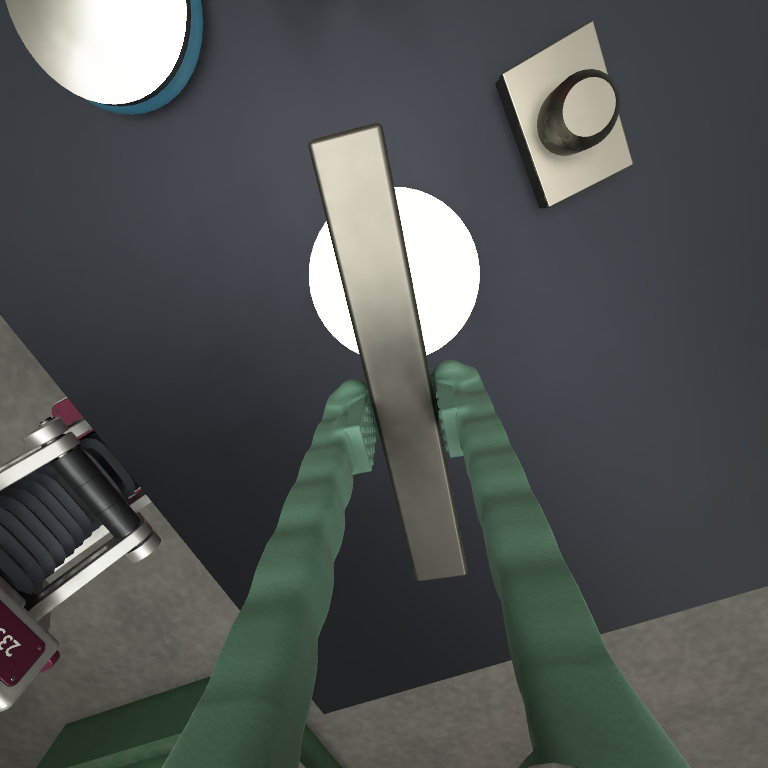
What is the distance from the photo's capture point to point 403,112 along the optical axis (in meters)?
0.399

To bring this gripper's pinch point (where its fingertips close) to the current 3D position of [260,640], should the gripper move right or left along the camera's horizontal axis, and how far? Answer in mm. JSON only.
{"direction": "left", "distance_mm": 29}

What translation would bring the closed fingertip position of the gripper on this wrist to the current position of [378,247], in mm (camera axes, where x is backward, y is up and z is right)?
(33, 52, -11)

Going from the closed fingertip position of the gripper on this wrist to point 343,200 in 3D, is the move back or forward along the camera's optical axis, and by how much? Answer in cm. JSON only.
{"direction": "back", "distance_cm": 3.8}

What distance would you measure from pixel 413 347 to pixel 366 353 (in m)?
0.017

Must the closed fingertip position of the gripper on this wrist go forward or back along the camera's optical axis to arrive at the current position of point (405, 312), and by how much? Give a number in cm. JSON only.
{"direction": "back", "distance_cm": 2.6}

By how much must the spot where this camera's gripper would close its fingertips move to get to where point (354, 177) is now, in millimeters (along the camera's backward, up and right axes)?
(40, 72, -18)

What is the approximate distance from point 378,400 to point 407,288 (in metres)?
0.043

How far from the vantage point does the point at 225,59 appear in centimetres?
39.1

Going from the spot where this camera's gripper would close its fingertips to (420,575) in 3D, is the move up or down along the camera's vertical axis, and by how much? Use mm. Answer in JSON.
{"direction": "down", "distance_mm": 78}

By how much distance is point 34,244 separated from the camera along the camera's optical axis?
460mm

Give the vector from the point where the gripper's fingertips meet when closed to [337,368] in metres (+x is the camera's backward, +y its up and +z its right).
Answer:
(-0.320, 0.025, -0.063)

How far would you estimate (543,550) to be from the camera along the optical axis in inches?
2.96

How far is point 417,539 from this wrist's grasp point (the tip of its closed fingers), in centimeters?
6.1

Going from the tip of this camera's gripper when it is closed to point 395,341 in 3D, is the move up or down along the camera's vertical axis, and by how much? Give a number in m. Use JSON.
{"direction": "up", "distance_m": 0.022}

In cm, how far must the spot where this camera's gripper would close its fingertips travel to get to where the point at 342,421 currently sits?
3.7

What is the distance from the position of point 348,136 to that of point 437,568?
0.560 feet

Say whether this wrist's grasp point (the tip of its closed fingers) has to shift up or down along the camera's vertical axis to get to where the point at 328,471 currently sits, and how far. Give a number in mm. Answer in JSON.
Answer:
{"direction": "down", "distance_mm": 18}

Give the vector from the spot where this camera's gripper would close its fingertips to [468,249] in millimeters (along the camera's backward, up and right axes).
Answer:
(-255, 144, 77)

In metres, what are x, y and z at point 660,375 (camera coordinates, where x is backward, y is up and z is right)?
(-0.477, 0.010, 0.313)
